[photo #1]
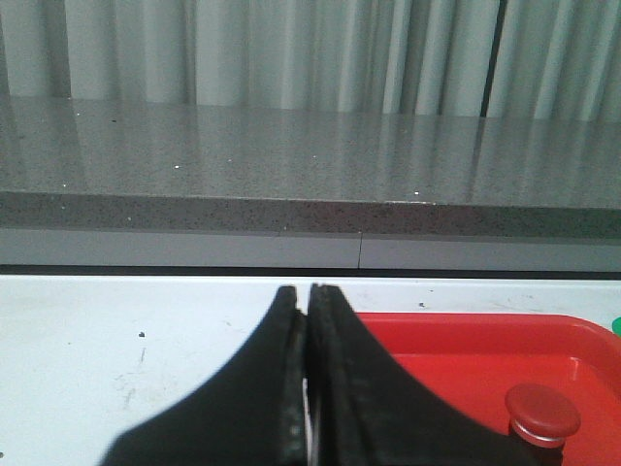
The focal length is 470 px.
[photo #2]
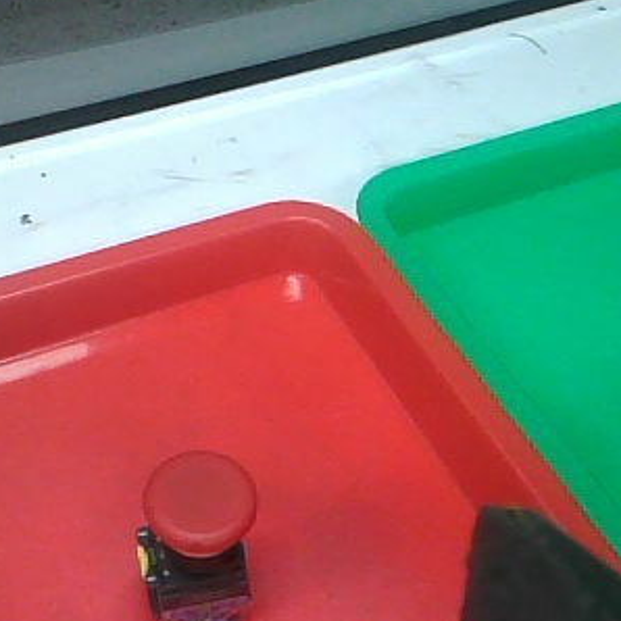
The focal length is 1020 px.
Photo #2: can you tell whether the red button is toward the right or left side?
left

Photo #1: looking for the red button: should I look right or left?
right

